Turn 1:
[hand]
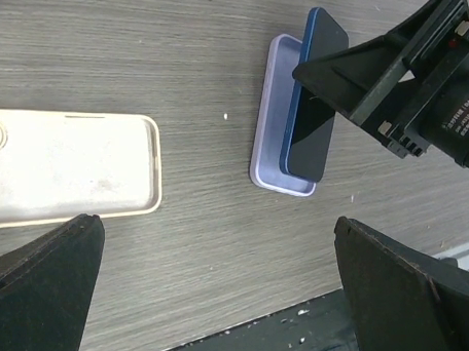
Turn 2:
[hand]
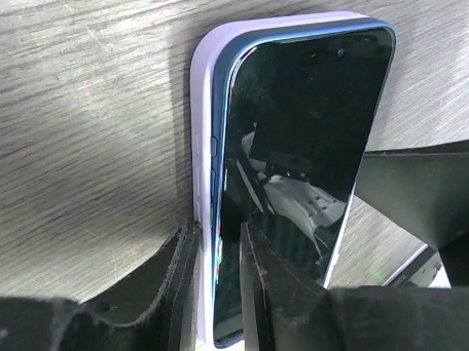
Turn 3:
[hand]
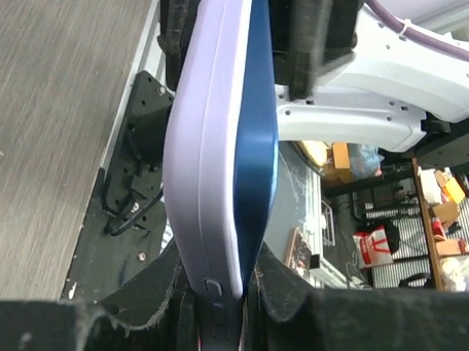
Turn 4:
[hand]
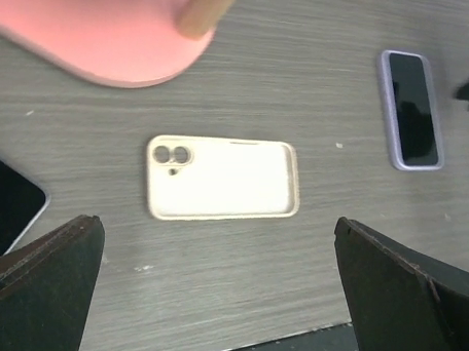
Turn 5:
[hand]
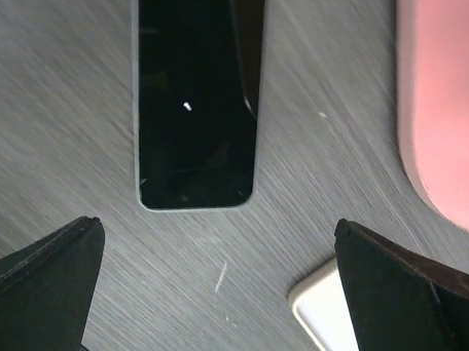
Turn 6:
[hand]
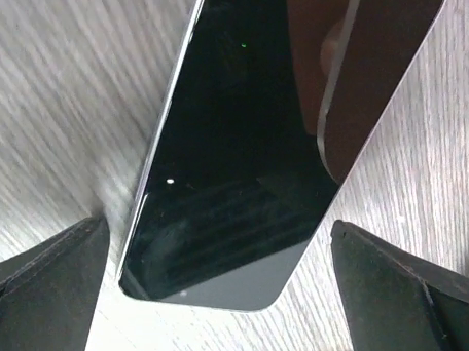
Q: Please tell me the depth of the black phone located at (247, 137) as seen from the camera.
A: ~13.4 cm.
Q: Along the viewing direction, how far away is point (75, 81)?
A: ~12.1 cm.
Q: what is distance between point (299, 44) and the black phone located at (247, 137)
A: ~3.3 cm.
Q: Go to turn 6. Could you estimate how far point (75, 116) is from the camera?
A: ~12.7 cm.
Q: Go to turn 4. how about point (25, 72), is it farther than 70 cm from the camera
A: No.
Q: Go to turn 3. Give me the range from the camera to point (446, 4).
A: ~66.1 cm.
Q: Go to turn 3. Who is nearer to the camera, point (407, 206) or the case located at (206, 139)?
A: The case located at (206, 139).
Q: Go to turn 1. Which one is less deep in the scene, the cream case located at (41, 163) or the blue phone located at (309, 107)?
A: The cream case.
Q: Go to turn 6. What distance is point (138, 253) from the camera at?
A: ~14.9 cm.
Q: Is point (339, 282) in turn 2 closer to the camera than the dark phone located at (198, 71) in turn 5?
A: No.
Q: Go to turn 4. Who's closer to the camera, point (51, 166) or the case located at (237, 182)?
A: Point (51, 166).
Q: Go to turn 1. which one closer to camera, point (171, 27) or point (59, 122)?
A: Point (59, 122).
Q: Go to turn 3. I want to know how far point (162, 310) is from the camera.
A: ~6.7 cm.
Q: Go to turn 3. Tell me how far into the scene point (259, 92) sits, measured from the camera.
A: ~7.5 cm.
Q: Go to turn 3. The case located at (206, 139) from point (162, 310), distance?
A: ~2.9 cm.
